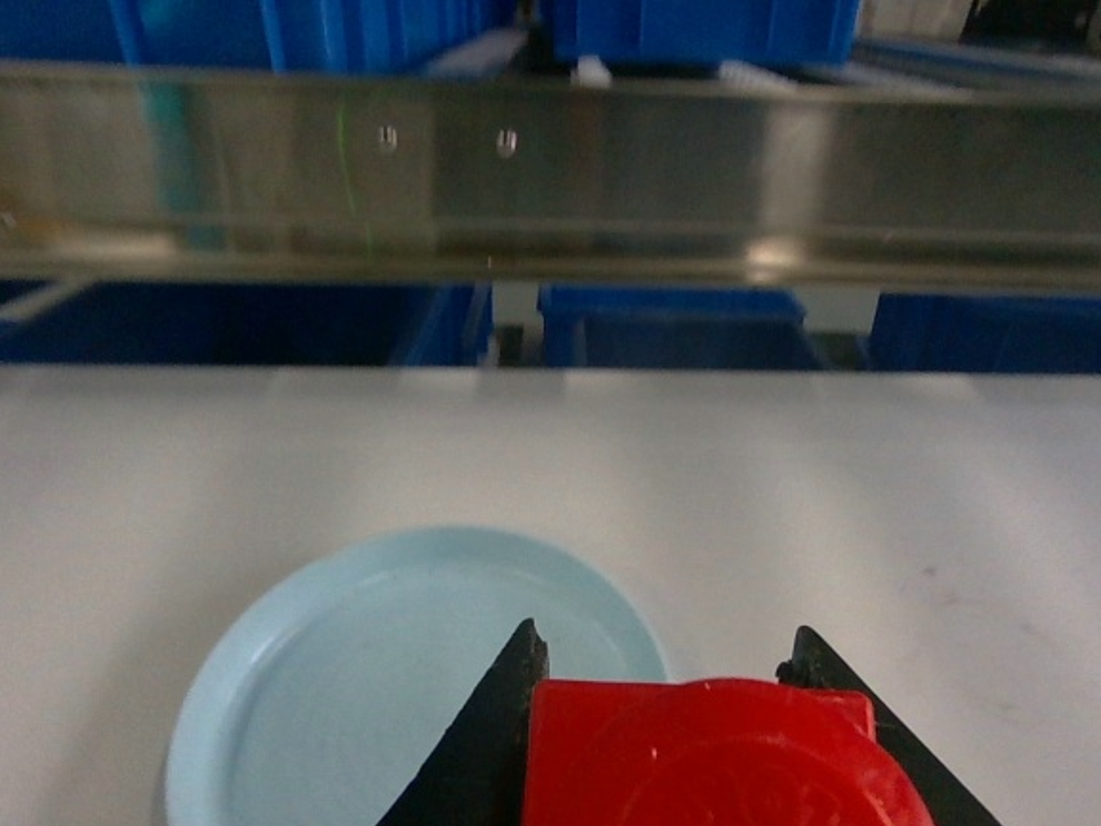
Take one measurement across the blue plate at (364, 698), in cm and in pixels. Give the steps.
True span ≈ 18.2 cm
Edges: (166, 823), (581, 562)
Span in pixels = √((581 - 166)² + (823 - 562)²) = 490 px
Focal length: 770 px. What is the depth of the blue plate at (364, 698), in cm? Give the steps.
Distance from the camera = focal length × true span / span in pixels = 770 × 18.2 / 490 = 28.6 cm
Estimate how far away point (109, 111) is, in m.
0.343
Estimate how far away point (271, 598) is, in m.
0.319
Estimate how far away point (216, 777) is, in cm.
27.7
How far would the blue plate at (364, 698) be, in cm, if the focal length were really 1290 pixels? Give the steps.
Distance from the camera = focal length × true span / span in pixels = 1290 × 18.2 / 490 = 47.9 cm
